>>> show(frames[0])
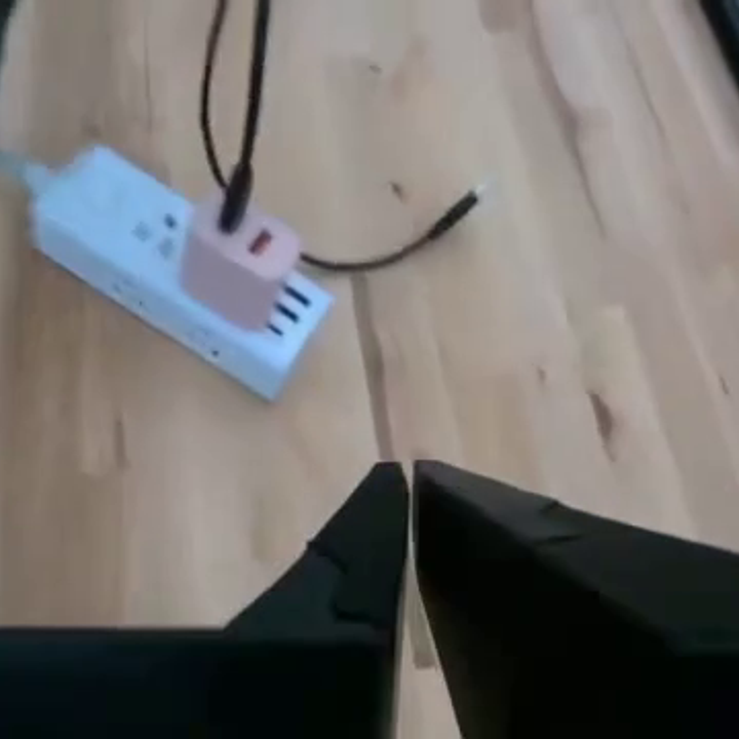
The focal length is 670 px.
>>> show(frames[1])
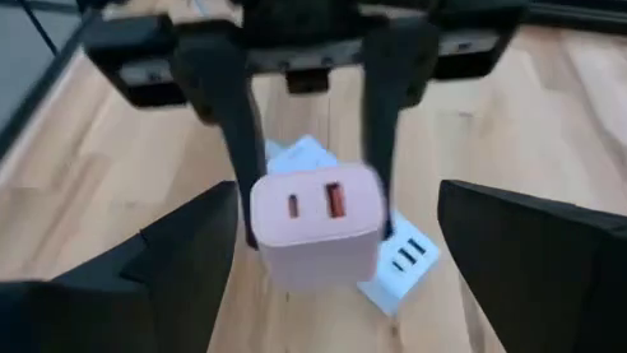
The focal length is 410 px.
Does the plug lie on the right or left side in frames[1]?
right
